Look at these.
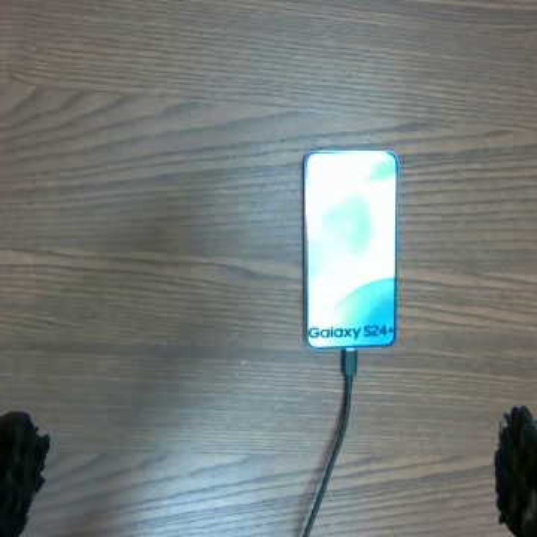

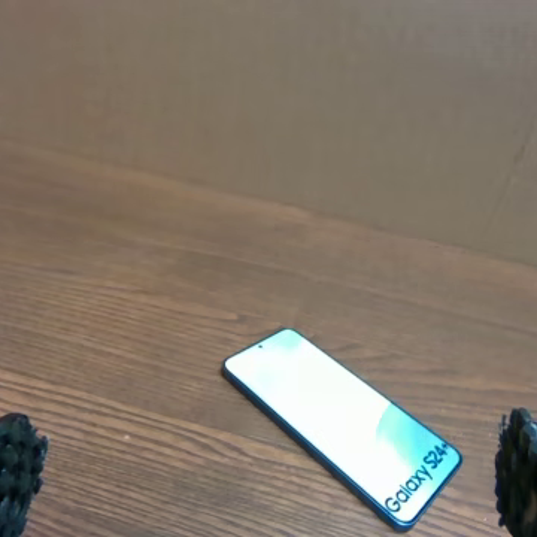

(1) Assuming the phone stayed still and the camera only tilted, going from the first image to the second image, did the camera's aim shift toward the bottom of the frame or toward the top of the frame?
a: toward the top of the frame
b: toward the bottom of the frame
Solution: a
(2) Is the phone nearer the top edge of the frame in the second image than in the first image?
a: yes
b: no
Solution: b
